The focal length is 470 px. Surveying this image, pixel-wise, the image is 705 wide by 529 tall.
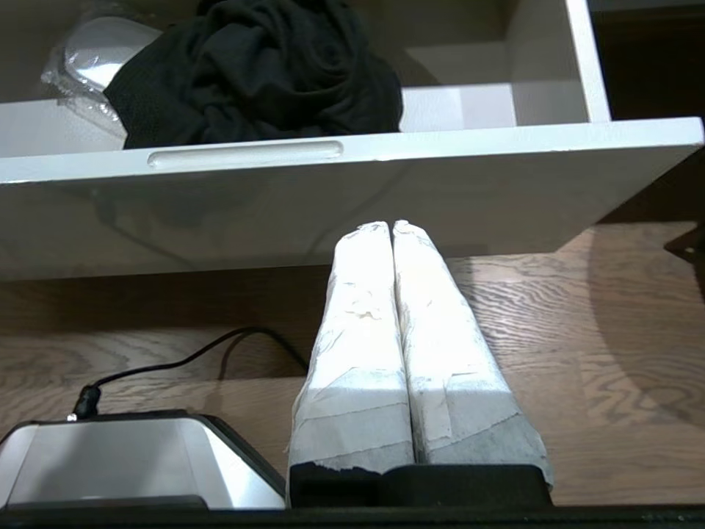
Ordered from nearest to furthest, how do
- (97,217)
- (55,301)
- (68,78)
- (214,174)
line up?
(214,174) < (97,217) < (68,78) < (55,301)

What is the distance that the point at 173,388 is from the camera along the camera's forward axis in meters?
0.818

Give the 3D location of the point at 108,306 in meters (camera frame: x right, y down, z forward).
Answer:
(-0.450, 0.077, 0.864)

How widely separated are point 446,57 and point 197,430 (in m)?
0.524

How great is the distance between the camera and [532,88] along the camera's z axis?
0.448 m

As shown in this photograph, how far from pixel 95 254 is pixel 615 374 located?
0.790 meters

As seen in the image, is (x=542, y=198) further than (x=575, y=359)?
No

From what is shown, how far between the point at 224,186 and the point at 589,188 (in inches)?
10.14

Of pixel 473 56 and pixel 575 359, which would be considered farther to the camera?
pixel 575 359

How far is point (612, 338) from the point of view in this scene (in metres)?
0.805

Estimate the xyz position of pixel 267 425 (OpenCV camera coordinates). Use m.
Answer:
(-0.143, 0.272, 0.794)

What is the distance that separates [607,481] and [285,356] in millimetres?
564

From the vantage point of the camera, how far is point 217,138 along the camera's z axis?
39.8cm

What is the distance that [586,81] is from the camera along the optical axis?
34.6 cm

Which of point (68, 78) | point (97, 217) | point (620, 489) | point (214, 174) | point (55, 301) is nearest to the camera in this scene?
point (214, 174)

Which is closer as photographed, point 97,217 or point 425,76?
point 97,217

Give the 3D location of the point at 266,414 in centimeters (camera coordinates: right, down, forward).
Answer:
(-14.6, 25.5, 79.9)

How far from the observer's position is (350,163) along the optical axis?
0.286 meters

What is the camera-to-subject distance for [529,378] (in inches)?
31.17

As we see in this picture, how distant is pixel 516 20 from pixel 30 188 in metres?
0.466

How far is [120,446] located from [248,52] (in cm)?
47.5

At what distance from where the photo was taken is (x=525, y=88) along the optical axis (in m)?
0.472

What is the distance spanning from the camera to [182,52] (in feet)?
1.408
